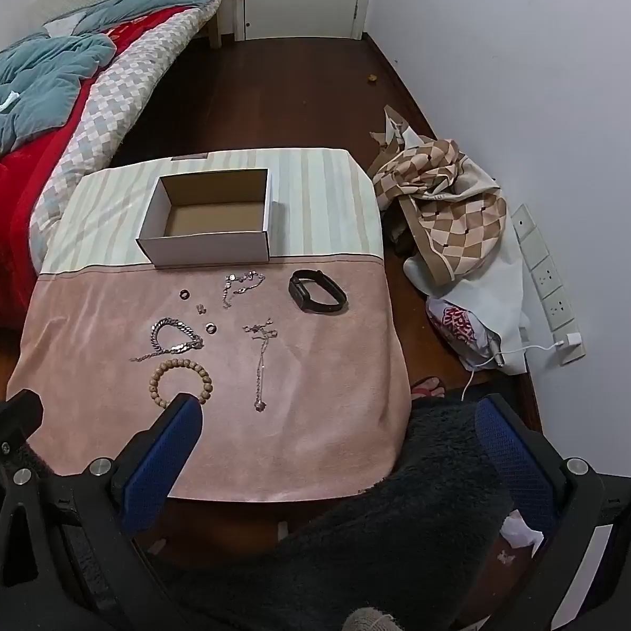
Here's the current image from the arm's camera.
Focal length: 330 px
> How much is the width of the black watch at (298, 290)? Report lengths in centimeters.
7.5 cm.
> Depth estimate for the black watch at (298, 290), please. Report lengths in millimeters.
409 mm.
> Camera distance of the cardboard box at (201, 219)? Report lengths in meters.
0.471 m.
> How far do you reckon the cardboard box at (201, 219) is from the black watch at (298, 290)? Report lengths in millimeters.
212 mm.
